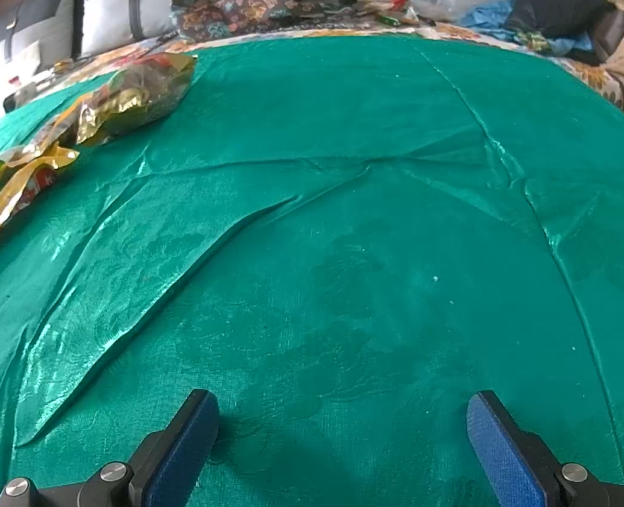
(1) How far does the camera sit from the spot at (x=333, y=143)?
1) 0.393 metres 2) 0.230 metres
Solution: 2
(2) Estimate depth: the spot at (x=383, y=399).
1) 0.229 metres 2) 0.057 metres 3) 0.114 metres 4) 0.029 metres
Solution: 3
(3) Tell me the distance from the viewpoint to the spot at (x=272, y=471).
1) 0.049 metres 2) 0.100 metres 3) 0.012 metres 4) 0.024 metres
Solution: 2
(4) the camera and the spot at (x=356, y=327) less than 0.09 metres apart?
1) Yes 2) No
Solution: 2
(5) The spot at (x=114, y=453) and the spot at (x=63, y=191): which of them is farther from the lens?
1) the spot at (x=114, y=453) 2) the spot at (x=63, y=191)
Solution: 2
